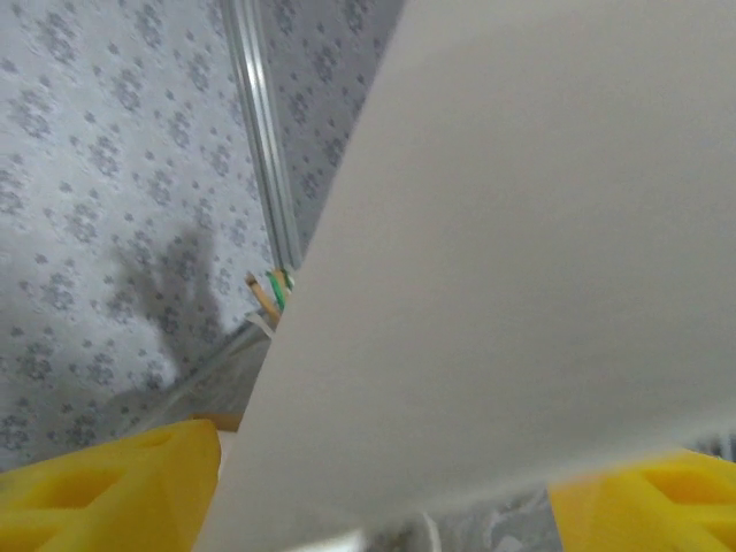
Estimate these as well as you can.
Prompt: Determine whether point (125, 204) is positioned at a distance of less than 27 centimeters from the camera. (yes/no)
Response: No.

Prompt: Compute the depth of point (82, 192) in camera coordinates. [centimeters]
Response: 53.8 centimeters.

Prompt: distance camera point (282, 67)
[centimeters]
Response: 68.3 centimeters.

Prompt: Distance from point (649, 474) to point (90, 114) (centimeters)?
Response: 63.2 centimeters.

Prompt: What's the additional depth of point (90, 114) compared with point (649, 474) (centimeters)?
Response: 45.7 centimeters.

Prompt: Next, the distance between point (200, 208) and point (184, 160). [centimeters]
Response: 7.8 centimeters.

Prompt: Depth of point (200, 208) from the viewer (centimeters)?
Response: 69.8 centimeters.

